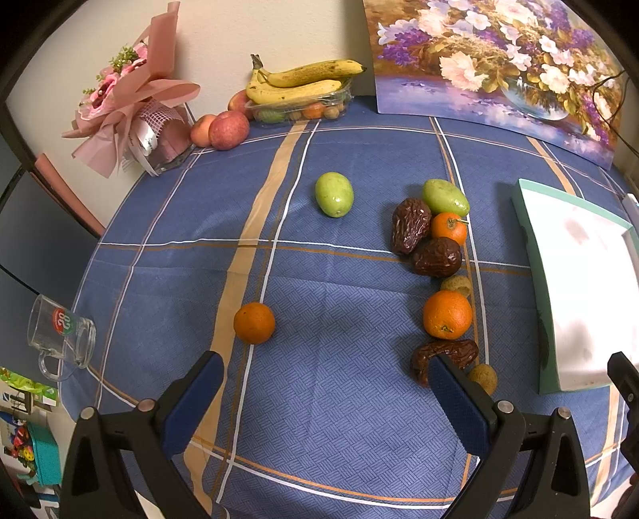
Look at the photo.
the green fruit near (334, 190) measured width (mm): 38
